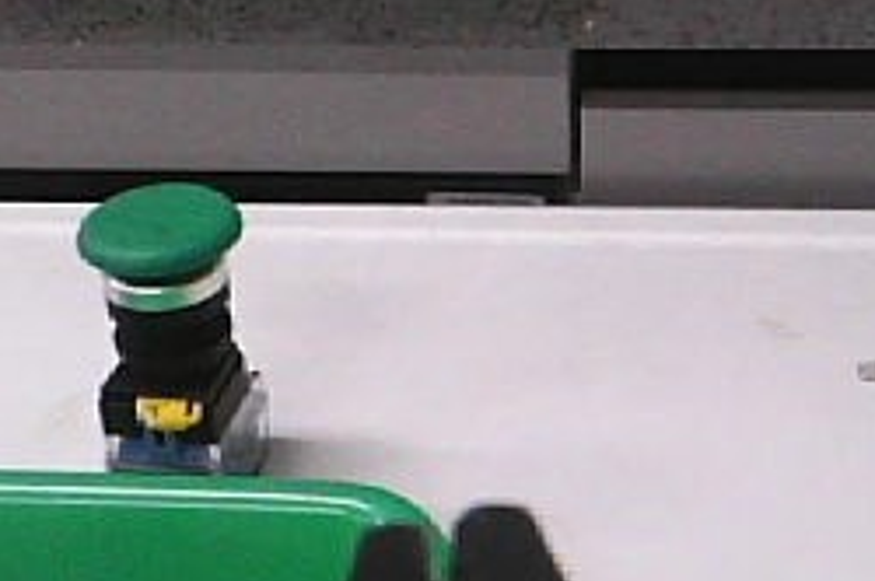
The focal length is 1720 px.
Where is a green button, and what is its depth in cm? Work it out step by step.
Pixel: (166, 232)
Endpoints: (82, 232), (239, 232)
Span in pixels = 239 - 82 = 157 px
Actual span ≈ 3.6 cm
Depth = focal length * actual span / span in pixels = 1720 * 3.6 / 157 = 39.4 cm
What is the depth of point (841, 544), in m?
0.404
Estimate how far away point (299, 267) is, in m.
0.534
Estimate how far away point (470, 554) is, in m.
0.105
